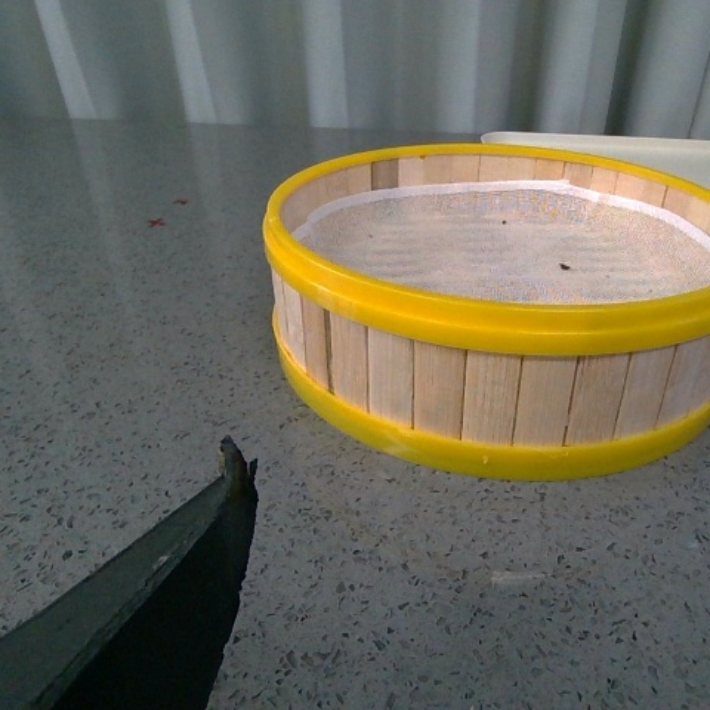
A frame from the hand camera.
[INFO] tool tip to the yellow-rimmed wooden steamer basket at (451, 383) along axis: 8.6 cm.
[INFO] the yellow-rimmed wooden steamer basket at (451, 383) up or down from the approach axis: Down.
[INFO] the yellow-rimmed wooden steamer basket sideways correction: 0.6 cm to the left.
